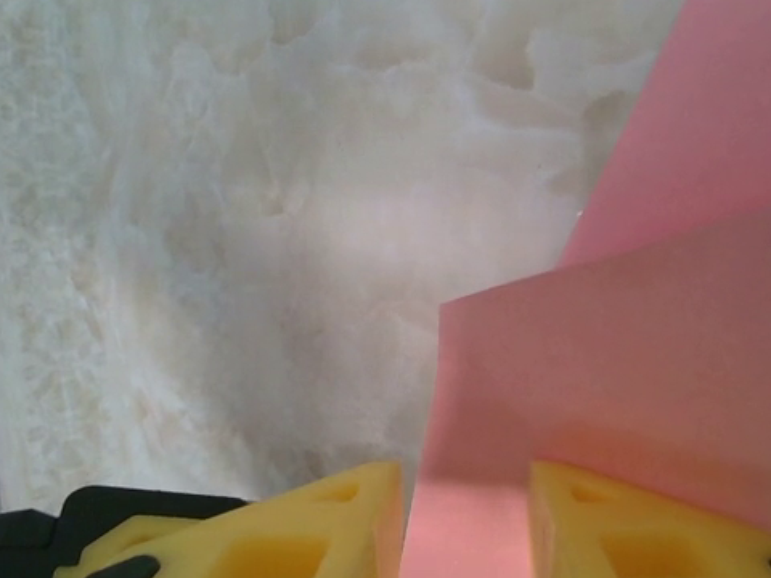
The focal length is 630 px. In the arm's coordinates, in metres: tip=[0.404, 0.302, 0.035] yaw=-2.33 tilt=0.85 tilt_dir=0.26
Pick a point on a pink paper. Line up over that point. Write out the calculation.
Pink paper: pixel (757, 366)
Where the gripper would land: (540, 458)
Offset right in the picture ~ 0.035 m
Offset up in the picture ~ 0.021 m
Picture right, in the arm's axes = (cos(yaw), sin(yaw)) = (cos(-2.33), sin(-2.33)) = (-0.688, -0.725)
Picture up, in the arm's axes = (-sin(yaw), cos(yaw)) = (0.725, -0.688)
Move = offset right * picture right + offset up * picture up = 0.035 * (-0.688, -0.725) + 0.021 * (0.725, -0.688) = (-0.009, -0.040) m
New position = tip + move = (0.404, 0.302) + (-0.009, -0.040) = (0.395, 0.262) m
Length of the move = sqrt((-0.009)**2 + (-0.040)**2) = 0.041 m
Lined up to begin with (within 0.02 m)? 0.041 >= 0.02, so no
